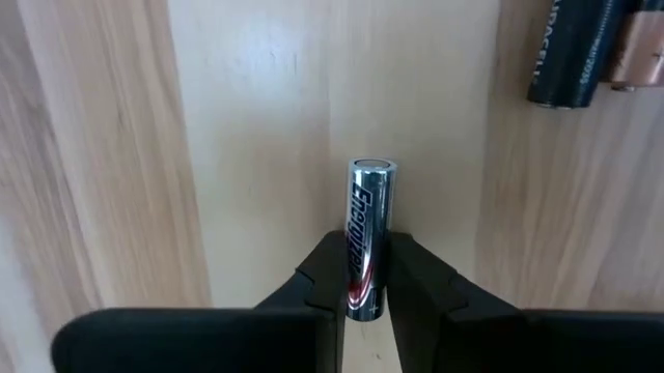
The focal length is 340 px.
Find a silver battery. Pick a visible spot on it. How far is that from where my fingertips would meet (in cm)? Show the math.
Where the fingertips would meet: at (366, 248), depth ≈ 11.0 cm
Silver battery: at (367, 237), depth ≈ 8.7 cm
Ahead = object depth - fingertip depth = 8.7 - 11.0 = -2.3 cm
Right of the fingertips ≈ -0.2 cm
Down from the fingertips ≈ -0.7 cm
Distance = √(ahead² + right² + down²) = √((-2.3)² + (-0.2)² + (-0.7)²) = 2.4 cm
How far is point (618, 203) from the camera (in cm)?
8.1
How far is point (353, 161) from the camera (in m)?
0.084
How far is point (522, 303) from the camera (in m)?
0.095
